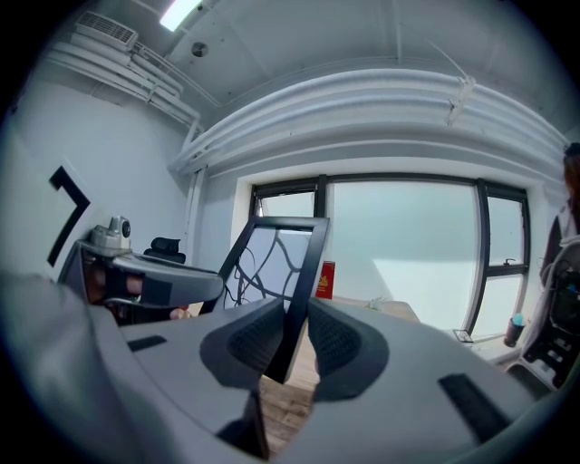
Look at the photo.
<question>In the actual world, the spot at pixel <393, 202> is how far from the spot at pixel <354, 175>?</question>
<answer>1.5 ft</answer>
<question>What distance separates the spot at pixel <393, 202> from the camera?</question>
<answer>3.6 ft</answer>
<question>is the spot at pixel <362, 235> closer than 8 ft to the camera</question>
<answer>yes</answer>
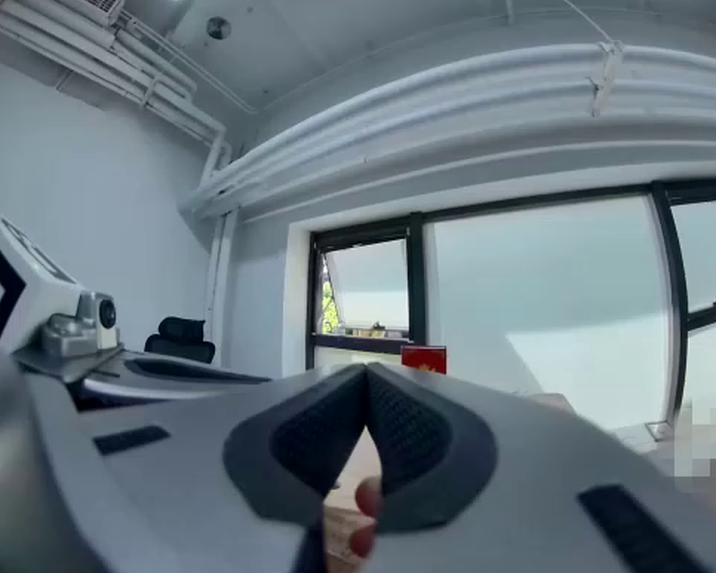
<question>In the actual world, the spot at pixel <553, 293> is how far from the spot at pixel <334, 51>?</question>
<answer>8.2 ft</answer>
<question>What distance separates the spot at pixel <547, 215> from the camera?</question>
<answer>3.6 ft</answer>
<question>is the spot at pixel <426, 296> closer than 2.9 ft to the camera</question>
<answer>no</answer>
